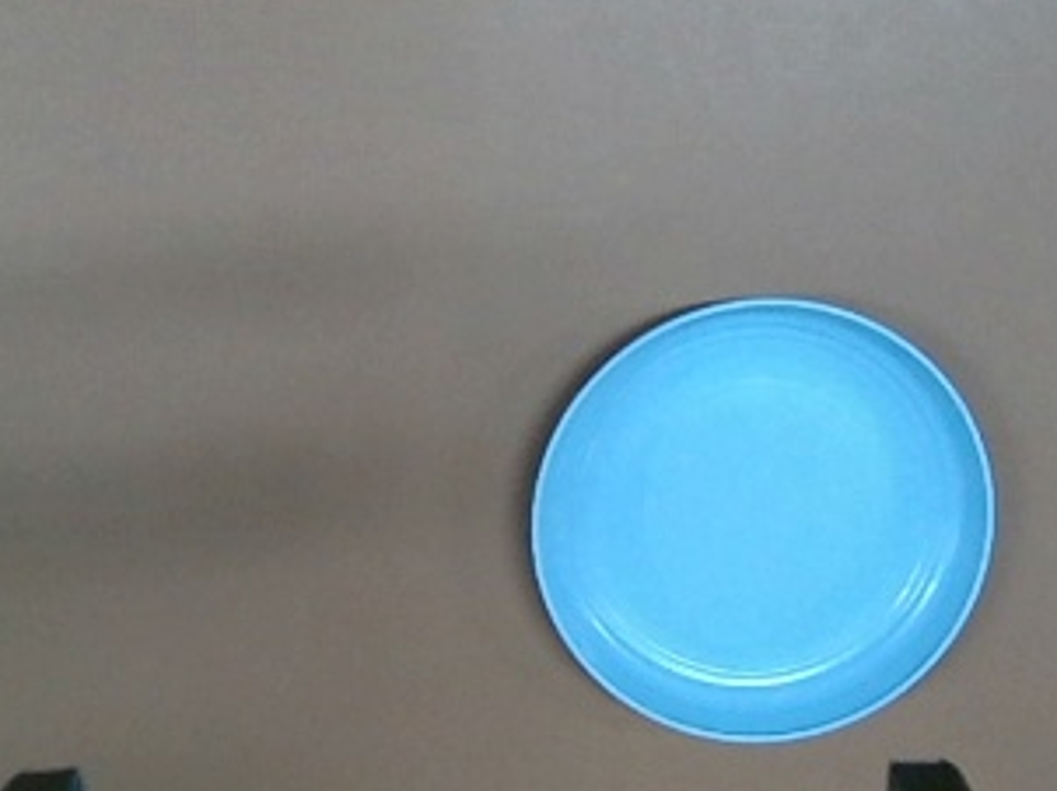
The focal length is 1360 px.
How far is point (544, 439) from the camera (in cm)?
59.1
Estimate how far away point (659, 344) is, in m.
0.567
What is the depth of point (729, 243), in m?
0.580
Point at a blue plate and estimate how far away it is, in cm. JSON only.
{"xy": [764, 488], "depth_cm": 59.3}
